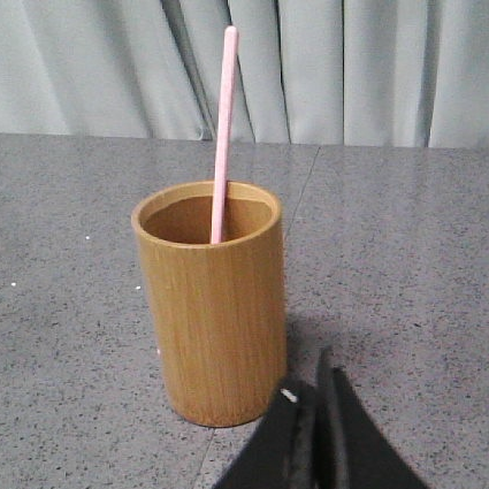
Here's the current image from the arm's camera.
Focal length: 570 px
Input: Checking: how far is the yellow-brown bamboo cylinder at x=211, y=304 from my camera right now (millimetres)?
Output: Close to 295 mm.
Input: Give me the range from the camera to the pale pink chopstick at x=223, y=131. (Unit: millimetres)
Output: Somewhere near 324 mm.
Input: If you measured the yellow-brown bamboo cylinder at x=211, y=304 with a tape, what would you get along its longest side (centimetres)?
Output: It's 15 cm long.
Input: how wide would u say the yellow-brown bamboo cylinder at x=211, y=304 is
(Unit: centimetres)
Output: Roughly 7 cm.
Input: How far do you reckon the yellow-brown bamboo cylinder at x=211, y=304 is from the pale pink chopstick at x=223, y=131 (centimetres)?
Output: Straight line: 10 cm.
